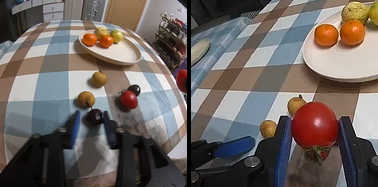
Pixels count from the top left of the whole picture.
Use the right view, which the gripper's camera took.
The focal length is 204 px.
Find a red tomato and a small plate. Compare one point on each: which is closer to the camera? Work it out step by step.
Red tomato: at (315, 125), depth ≈ 11.8 cm
Small plate: at (195, 52), depth ≈ 88.6 cm
Depths: 11.8 < 88.6
Closer to the camera: red tomato
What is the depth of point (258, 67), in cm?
41.5
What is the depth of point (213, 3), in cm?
234.8
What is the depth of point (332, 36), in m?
0.346
